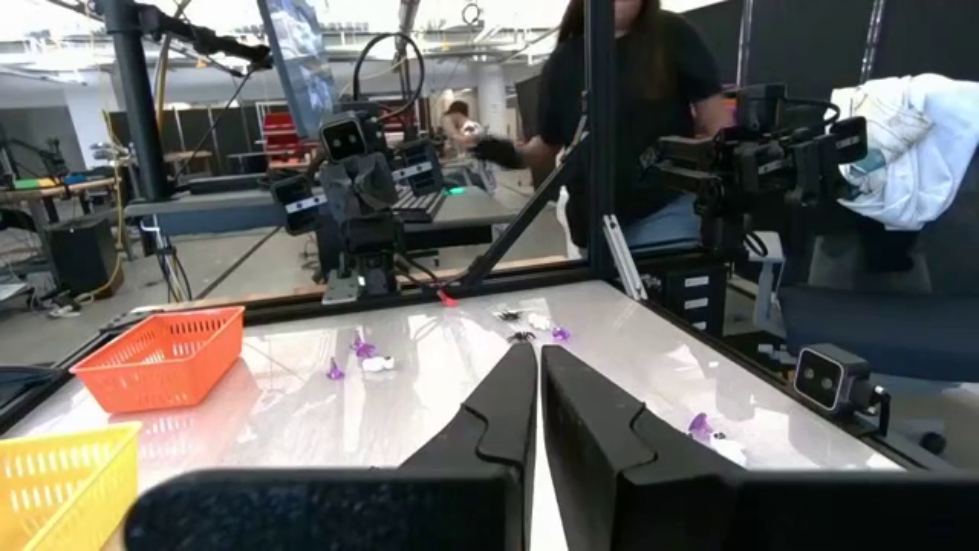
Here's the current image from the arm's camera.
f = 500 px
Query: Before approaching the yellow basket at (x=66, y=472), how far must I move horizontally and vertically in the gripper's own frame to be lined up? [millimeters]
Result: left by 322 millimeters, down by 197 millimeters
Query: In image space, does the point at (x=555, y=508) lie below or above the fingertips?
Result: below
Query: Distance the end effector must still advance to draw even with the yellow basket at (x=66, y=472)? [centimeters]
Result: around 19.0 centimeters
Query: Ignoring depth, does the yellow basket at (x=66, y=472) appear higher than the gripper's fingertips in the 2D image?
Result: no
